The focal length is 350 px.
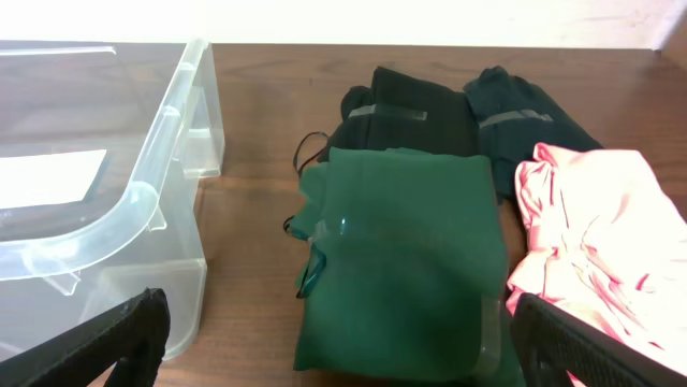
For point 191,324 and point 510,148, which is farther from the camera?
point 510,148

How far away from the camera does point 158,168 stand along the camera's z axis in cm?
15.9

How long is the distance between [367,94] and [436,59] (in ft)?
0.73

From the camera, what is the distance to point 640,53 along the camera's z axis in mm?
571

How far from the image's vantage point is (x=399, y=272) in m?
0.20

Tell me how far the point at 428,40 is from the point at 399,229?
0.45 meters

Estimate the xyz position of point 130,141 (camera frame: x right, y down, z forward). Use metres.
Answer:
(-0.219, -0.053, 0.360)

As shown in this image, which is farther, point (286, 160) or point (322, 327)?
point (286, 160)

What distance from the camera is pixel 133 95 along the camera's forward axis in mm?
336

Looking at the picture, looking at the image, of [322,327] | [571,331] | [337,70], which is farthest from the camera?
[337,70]

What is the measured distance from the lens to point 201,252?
27.1 centimetres

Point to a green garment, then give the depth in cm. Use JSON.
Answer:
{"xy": [408, 247], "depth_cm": 21.2}

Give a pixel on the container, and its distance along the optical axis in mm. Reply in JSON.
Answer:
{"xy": [128, 204], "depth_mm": 141}

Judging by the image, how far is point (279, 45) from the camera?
1.837 feet

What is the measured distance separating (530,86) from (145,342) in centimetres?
44.6

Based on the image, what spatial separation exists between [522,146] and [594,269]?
13.6 cm

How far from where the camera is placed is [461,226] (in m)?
0.22

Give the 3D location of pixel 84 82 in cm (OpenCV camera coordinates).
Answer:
(-24.0, -10.3, 32.3)

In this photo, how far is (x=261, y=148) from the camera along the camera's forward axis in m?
0.37
